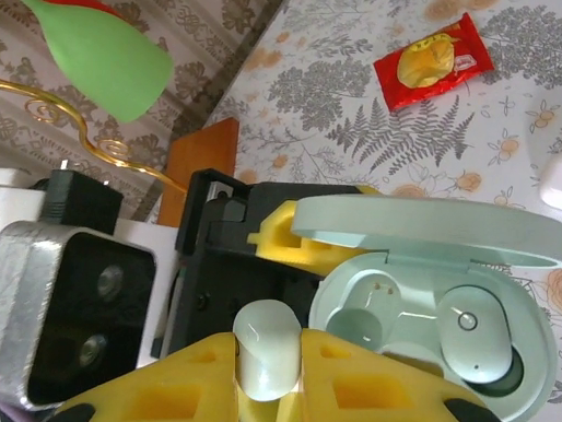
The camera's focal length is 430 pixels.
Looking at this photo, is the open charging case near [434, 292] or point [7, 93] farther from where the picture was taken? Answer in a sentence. When the open charging case near [434, 292] and point [7, 93] are compared by camera distance, the farther is point [7, 93].
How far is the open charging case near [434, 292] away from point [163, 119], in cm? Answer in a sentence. The Euclidean distance from the open charging case near [434, 292] to point [163, 119] measures 63.8 centimetres.
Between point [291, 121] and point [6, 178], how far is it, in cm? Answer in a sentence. Going straight from point [6, 178] to point [291, 121] covers 44.1 centimetres.
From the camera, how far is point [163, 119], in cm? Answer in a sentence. Looking through the camera, point [163, 119] is about 68.2 centimetres away.
